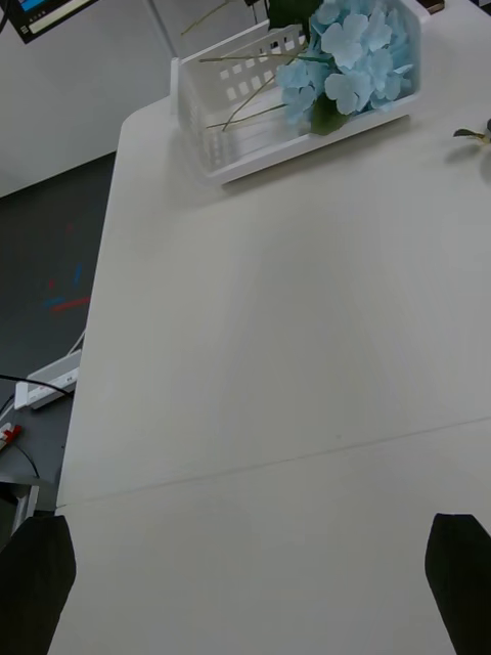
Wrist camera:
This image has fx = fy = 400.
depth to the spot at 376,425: 372 millimeters.
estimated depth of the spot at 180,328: 524 millimeters.
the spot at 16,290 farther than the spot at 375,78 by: 1598 millimeters.
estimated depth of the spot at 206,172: 621 millimeters.
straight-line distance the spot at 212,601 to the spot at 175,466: 128 millimeters.
